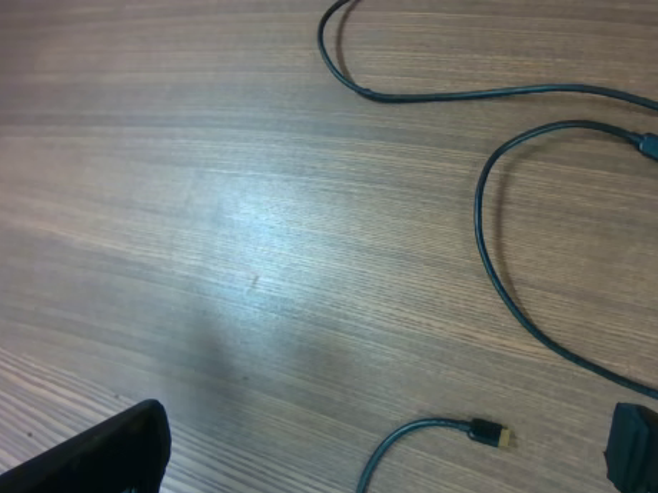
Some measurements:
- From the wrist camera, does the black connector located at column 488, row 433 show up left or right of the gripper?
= right
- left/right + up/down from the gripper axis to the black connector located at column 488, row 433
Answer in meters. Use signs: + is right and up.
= (0.063, -0.172)
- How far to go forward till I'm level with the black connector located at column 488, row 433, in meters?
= 0.168
